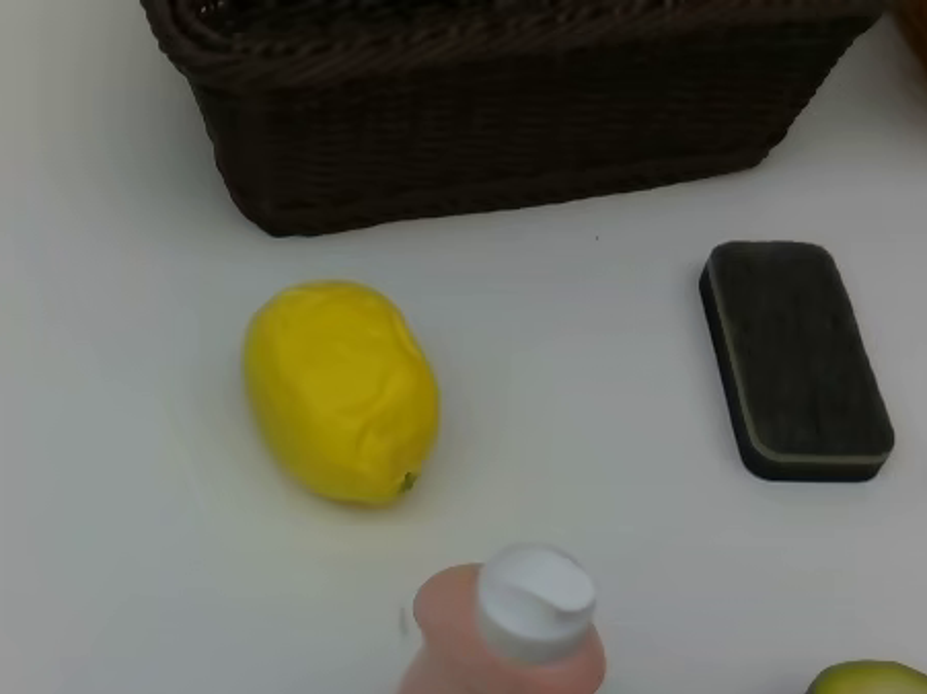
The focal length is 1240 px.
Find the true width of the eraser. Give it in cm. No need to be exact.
About 5 cm

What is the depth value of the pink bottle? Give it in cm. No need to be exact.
About 33 cm

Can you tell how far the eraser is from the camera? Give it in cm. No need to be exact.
About 46 cm

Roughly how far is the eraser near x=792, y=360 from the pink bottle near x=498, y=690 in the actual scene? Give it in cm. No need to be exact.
About 21 cm

